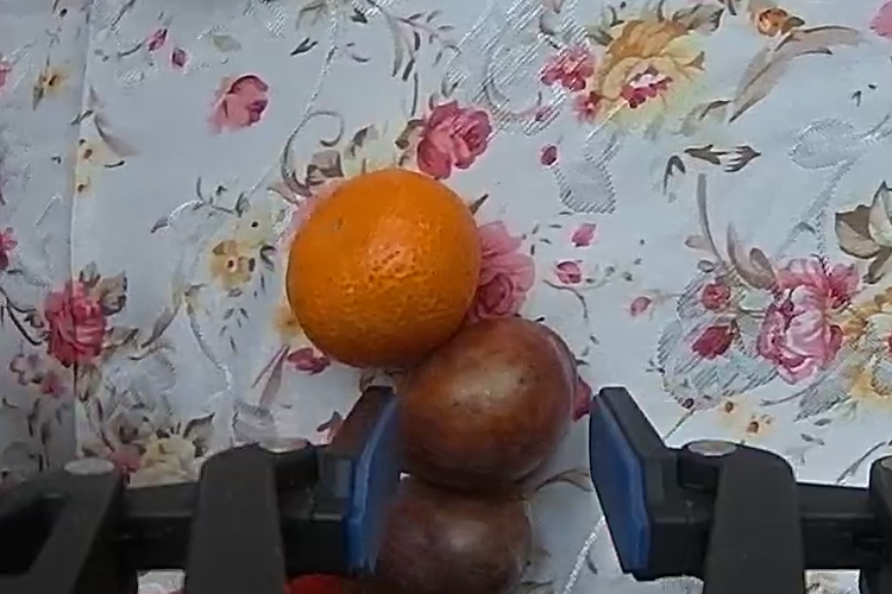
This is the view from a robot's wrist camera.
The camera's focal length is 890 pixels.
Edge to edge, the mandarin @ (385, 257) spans 0.038 m.
